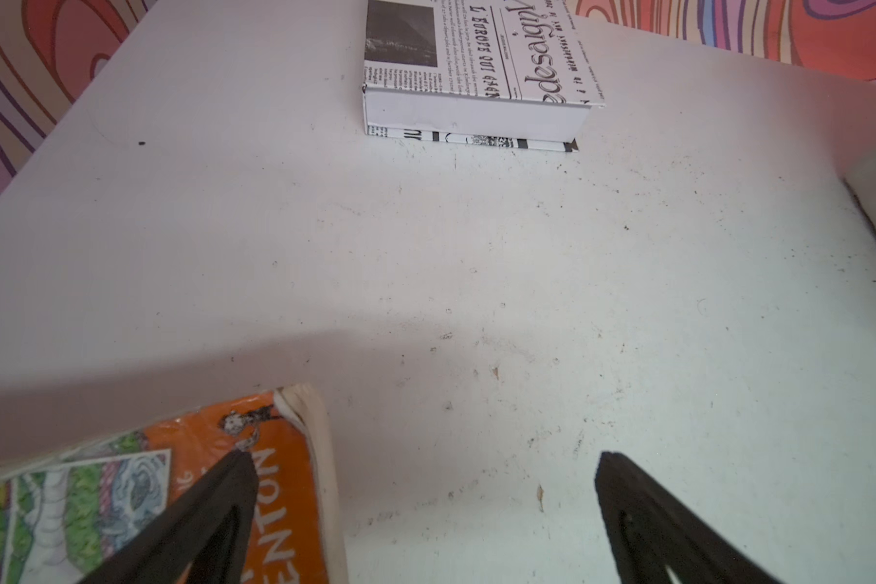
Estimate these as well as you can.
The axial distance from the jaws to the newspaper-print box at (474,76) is 21 centimeters.
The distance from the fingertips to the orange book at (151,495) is 9 centimeters.
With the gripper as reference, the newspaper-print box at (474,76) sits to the right.
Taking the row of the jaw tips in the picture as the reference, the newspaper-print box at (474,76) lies above it.
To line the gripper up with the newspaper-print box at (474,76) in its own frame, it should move 2 centimeters right and 11 centimeters up.
